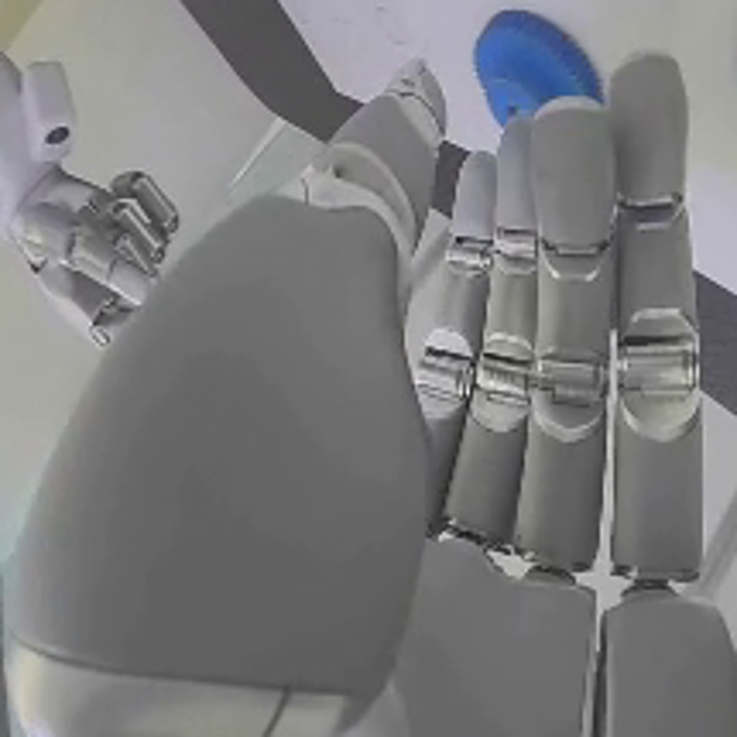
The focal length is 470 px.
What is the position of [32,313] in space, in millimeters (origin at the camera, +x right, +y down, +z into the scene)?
(-806, -77, 947)

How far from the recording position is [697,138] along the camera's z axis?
13.8 cm

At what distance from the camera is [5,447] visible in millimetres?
1032

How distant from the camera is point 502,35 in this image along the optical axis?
16.1cm

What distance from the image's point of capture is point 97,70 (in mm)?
1006

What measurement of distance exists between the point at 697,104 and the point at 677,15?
3.2cm

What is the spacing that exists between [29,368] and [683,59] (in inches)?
50.55

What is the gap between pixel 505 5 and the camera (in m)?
0.159

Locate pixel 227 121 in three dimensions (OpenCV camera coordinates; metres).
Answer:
(-0.362, -0.499, 1.083)

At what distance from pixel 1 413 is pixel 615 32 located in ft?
4.413

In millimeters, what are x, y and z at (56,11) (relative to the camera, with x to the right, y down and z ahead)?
(-886, -768, 963)

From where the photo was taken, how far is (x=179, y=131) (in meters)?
1.065

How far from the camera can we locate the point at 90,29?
3.259 ft

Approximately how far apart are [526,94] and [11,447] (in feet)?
4.502

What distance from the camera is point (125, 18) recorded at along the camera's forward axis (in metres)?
0.992

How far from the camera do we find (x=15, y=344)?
0.930m
